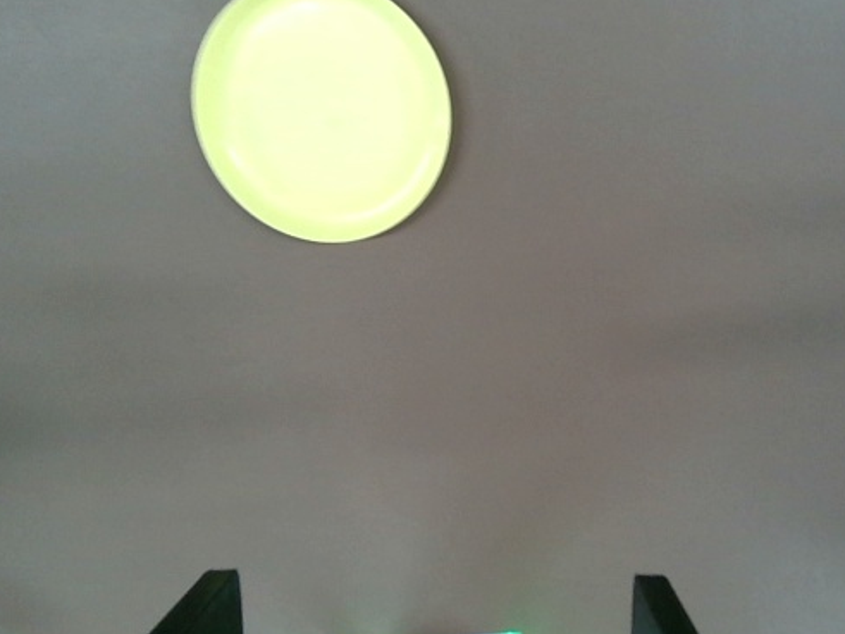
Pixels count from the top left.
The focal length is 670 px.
How far do the fingertips need to slide left or right to match up with the yellow plate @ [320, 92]? Answer in cm. Roughly is fine. Don't use digits.
Answer: Left eleven centimetres
Please tell me how far I should go up or down in the gripper's frame to center on the yellow plate. Answer in cm. Roughly is fine. Don't use digits.
Answer: Up twenty-one centimetres
